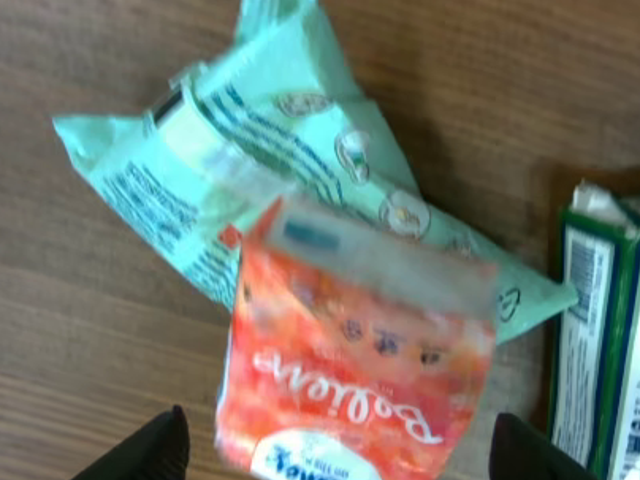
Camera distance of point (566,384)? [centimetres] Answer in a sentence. Along the camera's viewing axis, point (566,384) is 15.2 cm out.
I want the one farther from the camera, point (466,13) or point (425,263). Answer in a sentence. Of the two, point (466,13) and point (425,263), the farther is point (466,13).
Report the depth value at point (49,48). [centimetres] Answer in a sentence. Point (49,48) lies at roughly 14.5 cm from the camera.
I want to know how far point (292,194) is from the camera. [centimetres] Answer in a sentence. Measured from the camera, point (292,194) is 11.6 cm away.
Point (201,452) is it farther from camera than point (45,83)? yep
